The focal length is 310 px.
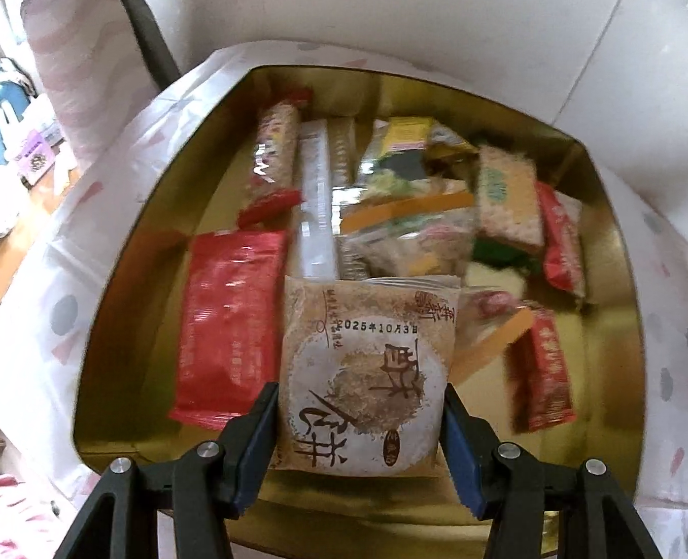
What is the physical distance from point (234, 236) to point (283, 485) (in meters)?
0.12

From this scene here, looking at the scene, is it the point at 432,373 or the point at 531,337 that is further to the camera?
the point at 531,337

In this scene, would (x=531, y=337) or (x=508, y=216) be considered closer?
(x=531, y=337)

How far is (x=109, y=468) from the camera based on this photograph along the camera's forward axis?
5.5 centimetres

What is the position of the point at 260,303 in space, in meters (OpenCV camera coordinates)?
(-0.038, 0.010, 0.138)

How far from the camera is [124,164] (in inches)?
8.06

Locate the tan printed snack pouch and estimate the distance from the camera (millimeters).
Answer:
[368,373], 92 millimeters

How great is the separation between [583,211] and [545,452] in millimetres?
161

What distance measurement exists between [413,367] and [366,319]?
21 mm

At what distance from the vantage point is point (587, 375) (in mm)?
136

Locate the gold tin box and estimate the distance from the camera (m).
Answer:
[614, 277], 0.133 m

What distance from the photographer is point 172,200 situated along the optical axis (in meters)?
0.15

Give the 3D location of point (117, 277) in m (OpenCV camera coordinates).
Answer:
(-0.104, -0.003, 0.117)

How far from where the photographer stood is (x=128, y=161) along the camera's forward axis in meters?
0.21

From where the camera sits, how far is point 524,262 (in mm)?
167

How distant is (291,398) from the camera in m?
0.09

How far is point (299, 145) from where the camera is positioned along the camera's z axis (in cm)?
19.6

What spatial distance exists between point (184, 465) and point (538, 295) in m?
0.19

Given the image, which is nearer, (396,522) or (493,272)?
(396,522)
